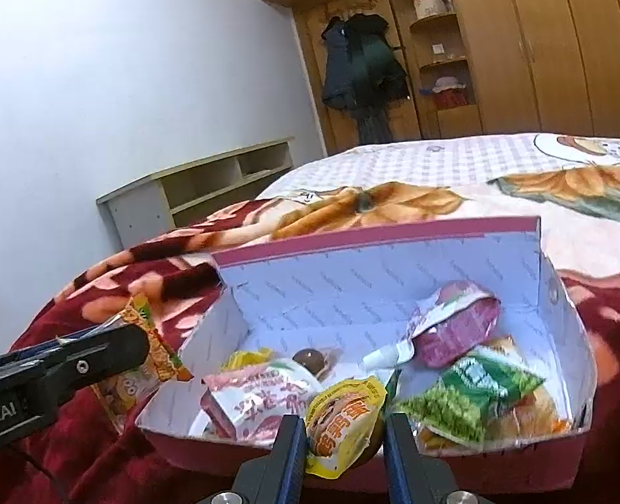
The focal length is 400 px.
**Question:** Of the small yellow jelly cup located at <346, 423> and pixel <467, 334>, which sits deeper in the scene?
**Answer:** Pixel <467, 334>.

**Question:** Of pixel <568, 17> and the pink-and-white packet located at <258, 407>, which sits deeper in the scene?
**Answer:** Pixel <568, 17>.

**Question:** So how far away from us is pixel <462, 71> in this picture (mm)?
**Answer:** Roughly 2733 mm.

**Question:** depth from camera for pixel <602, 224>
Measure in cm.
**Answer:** Roughly 44.5 cm.

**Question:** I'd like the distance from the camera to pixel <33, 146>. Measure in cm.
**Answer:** Roughly 131.3 cm.

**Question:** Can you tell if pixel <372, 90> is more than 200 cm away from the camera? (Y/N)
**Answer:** Y.

